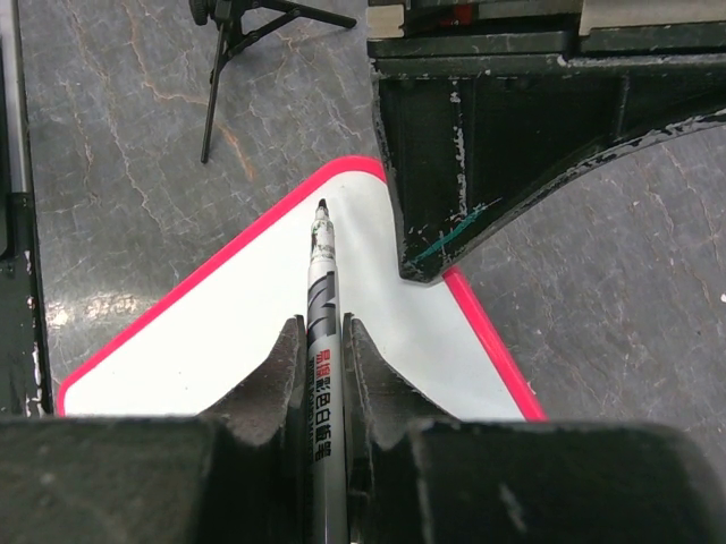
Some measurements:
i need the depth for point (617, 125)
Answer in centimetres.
12.0 centimetres

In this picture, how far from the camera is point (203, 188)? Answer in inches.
15.1 inches

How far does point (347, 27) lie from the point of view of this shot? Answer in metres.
0.438 metres

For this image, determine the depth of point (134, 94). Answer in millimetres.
390 millimetres

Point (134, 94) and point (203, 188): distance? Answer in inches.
3.9 inches

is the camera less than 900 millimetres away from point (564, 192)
Yes

